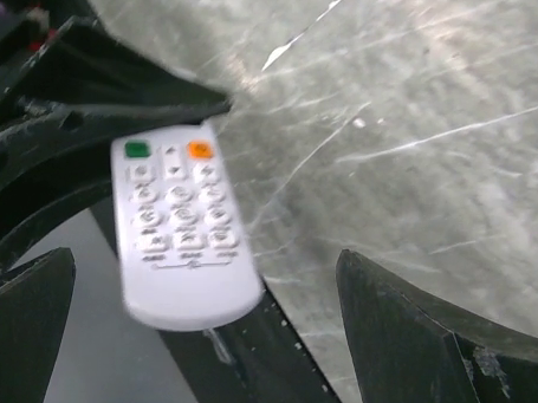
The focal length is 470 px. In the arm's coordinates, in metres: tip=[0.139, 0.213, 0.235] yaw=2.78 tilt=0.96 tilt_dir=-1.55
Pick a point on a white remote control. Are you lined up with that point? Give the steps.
White remote control: pixel (190, 279)
Going straight down, the gripper lands at: (222, 256)
Offset right in the image ≈ -0.006 m
Offset up in the image ≈ -0.007 m
Image right, in the arm's axes = (cos(yaw), sin(yaw)) = (cos(2.78), sin(2.78)) = (-0.935, 0.354)
Image up, in the arm's axes = (-sin(yaw), cos(yaw)) = (-0.354, -0.935)
Move = offset right · image right + offset up · image up = -0.006 · (-0.935, 0.354) + (-0.007) · (-0.354, -0.935) = (0.008, 0.004) m
New position = tip + move = (0.139, 0.213) + (0.008, 0.004) = (0.147, 0.217) m
Length of the move = √(0.008² + 0.004²) = 0.009 m
Lined up (within 0.02 m)? 0.009 < 0.02, so yes
